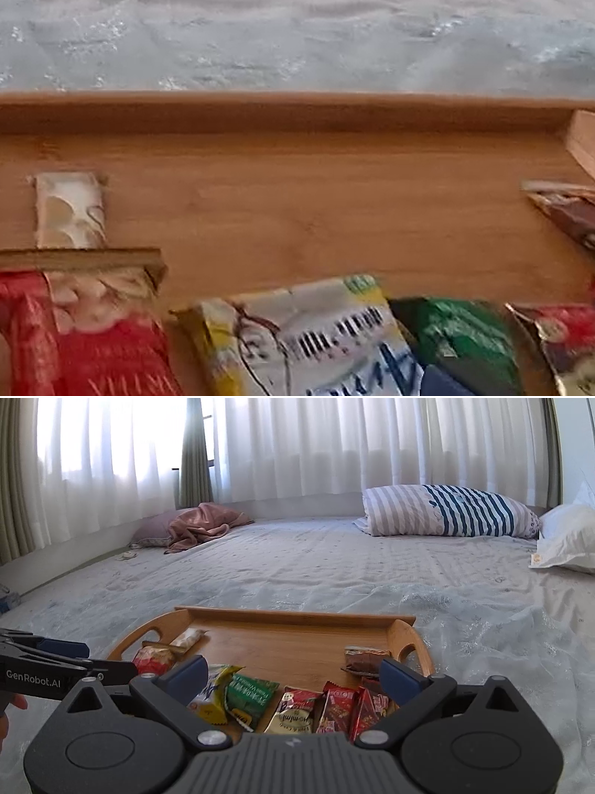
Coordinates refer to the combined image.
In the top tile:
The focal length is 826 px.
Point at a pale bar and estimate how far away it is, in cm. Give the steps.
Pixel: (71, 208)
Endpoints: (36, 212), (104, 210)
Span in the image = sqrt((104 - 36)^2 + (212 - 210)^2) = 68 px
Physical span: about 2.5 cm
Depth = focal length * physical span / span in the image = 826 * 2.5 / 68 = 30.4 cm
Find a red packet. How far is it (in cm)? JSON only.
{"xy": [85, 366], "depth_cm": 20.9}
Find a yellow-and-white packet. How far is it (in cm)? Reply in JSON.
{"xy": [317, 389], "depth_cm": 23.3}
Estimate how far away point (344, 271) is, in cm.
30.5
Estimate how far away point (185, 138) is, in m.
0.37
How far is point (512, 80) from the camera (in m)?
0.46
